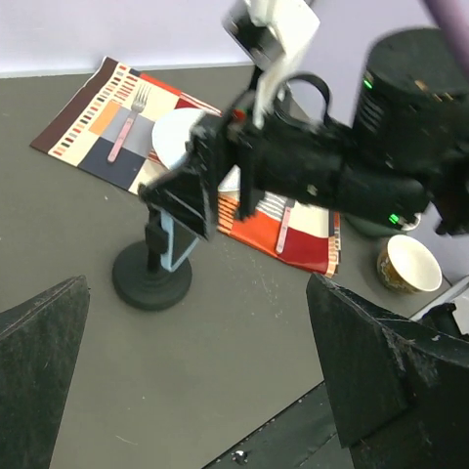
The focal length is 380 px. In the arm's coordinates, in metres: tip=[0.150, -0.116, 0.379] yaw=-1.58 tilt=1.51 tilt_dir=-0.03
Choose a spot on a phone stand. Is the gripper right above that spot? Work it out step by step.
Phone stand: pixel (148, 287)
Where the gripper would land: (92, 432)
Error right in the picture ≈ 0.044 m
Error up in the picture ≈ 0.177 m
Picture right, in the arm's axes = (cos(yaw), sin(yaw)) = (cos(-1.58), sin(-1.58)) = (-0.009, -1.000)
Picture up, in the arm's axes = (-sin(yaw), cos(yaw)) = (1.000, -0.009)
Move = error right × picture right + error up × picture up = 0.044 × (-0.009, -1.000) + 0.177 × (1.000, -0.009) = (0.177, -0.046) m
Goal = tip + move = (0.150, -0.116) + (0.177, -0.046) = (0.327, -0.162) m
Distance to move = √(0.177² + (-0.046)²) = 0.183 m
Lined up (within 0.02 m)? 0.183 ≥ 0.02, so no
